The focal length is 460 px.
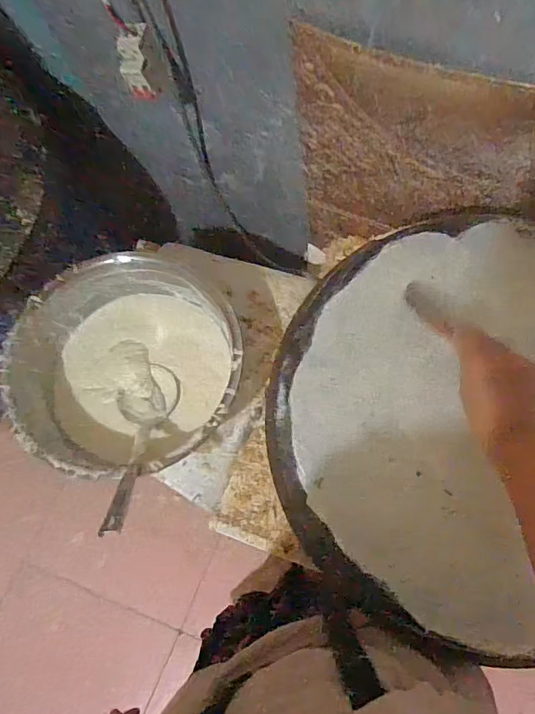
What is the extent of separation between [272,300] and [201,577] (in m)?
0.872

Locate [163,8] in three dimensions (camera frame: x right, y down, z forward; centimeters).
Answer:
(-13.3, -47.4, 72.1)

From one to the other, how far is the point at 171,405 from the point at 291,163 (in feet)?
1.635

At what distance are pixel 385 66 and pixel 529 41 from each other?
0.570 feet

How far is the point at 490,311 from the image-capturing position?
566 mm

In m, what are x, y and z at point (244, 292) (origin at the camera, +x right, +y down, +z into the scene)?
(-0.037, -0.124, 0.977)

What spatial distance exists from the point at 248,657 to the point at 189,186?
2.919 ft

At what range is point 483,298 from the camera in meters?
0.573

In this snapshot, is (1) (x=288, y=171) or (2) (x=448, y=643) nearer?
(2) (x=448, y=643)

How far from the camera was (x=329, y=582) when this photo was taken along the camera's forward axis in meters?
0.492

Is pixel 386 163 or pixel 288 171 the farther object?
pixel 288 171

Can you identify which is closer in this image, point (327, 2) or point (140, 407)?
point (327, 2)

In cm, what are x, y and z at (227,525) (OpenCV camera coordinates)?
(-6.5, 30.1, 80.9)

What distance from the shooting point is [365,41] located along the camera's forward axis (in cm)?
60.6

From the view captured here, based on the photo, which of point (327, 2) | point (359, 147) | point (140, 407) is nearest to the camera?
point (327, 2)

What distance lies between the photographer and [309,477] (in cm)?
53.7

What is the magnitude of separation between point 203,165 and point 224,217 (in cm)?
12.7

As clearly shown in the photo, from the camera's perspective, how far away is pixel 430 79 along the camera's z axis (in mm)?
598

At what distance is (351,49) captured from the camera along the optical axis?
62.3 cm

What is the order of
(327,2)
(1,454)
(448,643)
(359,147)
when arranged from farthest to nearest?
(1,454) > (359,147) > (327,2) > (448,643)

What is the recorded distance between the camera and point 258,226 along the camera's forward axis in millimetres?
1100

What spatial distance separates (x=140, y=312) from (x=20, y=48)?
0.447m

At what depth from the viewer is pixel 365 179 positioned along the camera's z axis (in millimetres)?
825
